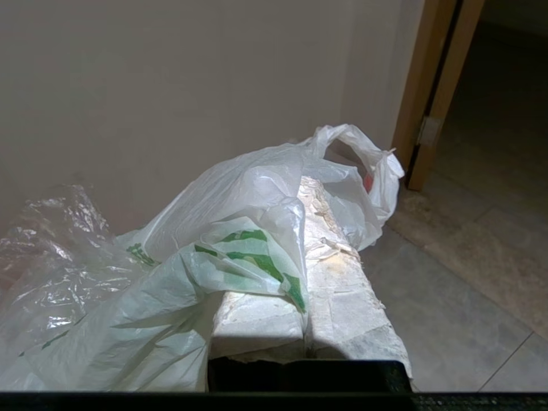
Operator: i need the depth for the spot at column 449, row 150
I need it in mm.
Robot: 1589 millimetres.
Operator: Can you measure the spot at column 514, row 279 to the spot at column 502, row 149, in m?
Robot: 0.71 metres.
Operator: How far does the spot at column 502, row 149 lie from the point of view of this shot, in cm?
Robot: 159 centimetres.
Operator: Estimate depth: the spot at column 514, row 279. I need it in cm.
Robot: 111 centimetres.
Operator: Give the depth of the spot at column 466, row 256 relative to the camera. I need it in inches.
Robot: 46 inches.
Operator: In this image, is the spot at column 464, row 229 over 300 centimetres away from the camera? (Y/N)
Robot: N.
